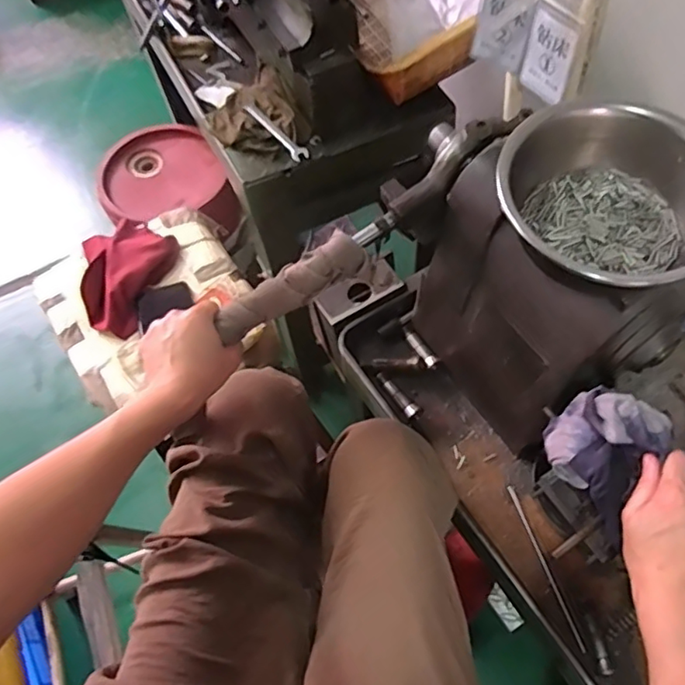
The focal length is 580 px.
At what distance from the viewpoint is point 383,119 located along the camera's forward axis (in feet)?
3.364

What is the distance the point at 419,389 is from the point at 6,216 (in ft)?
6.885

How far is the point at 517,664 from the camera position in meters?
1.143

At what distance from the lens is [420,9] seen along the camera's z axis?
109.2cm

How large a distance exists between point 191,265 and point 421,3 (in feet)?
2.135

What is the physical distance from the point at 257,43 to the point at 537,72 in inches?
24.40

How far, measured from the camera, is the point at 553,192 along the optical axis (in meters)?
0.506

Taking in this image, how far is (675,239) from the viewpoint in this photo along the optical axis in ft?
1.549

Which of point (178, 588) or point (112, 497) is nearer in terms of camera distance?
point (112, 497)

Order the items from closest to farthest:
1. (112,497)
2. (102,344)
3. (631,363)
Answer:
1. (112,497)
2. (631,363)
3. (102,344)

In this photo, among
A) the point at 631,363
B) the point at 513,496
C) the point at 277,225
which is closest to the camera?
the point at 631,363

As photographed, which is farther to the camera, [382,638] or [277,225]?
[277,225]

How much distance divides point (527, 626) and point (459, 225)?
96.4 centimetres

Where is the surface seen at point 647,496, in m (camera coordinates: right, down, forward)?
(0.229, 0.116, 0.405)

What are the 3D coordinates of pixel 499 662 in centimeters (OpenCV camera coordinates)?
(33.9, 69.1, 116.0)

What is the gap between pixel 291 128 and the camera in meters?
0.939

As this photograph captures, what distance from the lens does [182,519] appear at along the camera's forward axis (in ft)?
1.747

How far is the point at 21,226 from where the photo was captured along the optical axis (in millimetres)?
2251

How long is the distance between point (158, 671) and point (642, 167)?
0.573 metres

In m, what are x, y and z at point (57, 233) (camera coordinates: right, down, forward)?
(-0.984, -0.371, 2.181)

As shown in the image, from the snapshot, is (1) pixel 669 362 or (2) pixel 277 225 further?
(2) pixel 277 225

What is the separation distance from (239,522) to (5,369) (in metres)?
1.355

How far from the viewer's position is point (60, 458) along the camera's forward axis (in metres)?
0.415
